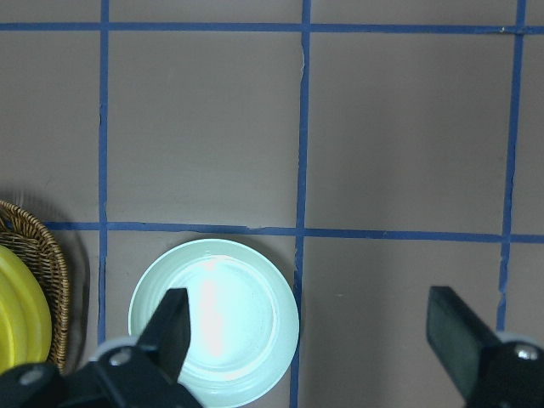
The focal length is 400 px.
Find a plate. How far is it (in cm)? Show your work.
Pixel: (242, 306)
Endpoints: (159, 258), (281, 376)
Size in pixels = √((281 - 159)² + (376 - 258)²) = 170 px
True size ≈ 19.6 cm
Distance from the camera = focal length × true size / size in pixels = 400 × 19.6 / 170 = 46.1 cm
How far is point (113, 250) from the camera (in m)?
0.483
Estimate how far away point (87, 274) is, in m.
0.486
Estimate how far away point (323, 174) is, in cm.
46.7
